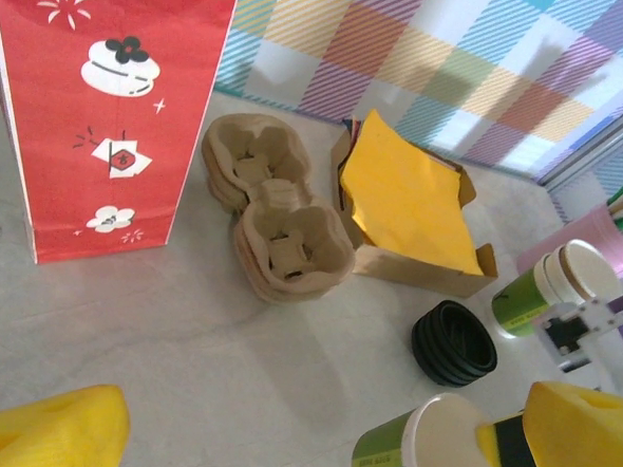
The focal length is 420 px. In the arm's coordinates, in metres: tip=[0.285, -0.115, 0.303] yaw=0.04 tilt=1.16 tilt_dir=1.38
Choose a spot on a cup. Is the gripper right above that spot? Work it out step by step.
Cup: pixel (412, 460)
Spot straight below the gripper: below the picture
Error right in the picture ≈ 0.151 m
Error up in the picture ≈ 0.027 m
Picture right, in the arm's axes = (cos(yaw), sin(yaw)) = (cos(0.04), sin(0.04)) = (0.999, 0.040)
Picture up, in the arm's axes = (-sin(yaw), cos(yaw)) = (-0.040, 0.999)
Move = error right × picture right + error up × picture up = 0.151 × (0.999, 0.040) + 0.027 × (-0.040, 0.999) = (0.150, 0.033) m
Target = tip + move = (0.285, -0.115) + (0.150, 0.033) = (0.435, -0.082) m
Distance to move = √(0.150² + 0.033²) = 0.154 m
Lined up (within 0.02 m)? 0.154 ≥ 0.02, so no
